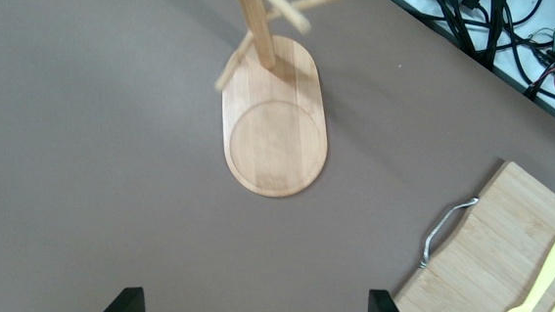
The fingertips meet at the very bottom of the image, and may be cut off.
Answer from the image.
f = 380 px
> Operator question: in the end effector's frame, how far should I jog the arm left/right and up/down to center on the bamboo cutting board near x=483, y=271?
26.3 centimetres right and 9.4 centimetres down
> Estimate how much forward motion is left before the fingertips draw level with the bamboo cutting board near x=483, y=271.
approx. 29.9 centimetres
